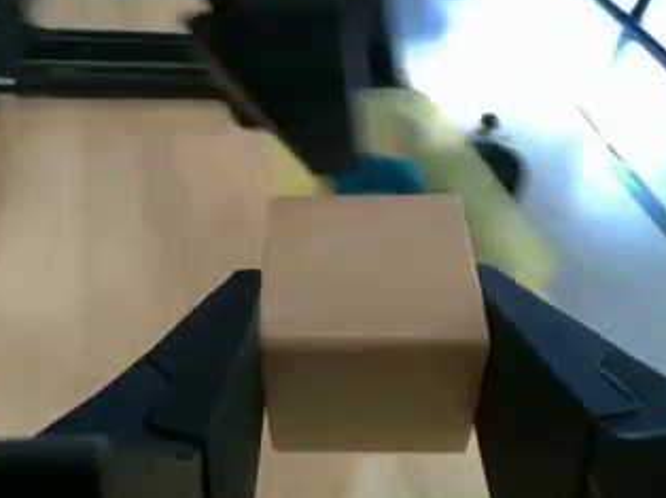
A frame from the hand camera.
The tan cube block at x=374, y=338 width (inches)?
1.1 inches.
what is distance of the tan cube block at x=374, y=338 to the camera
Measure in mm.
87 millimetres.
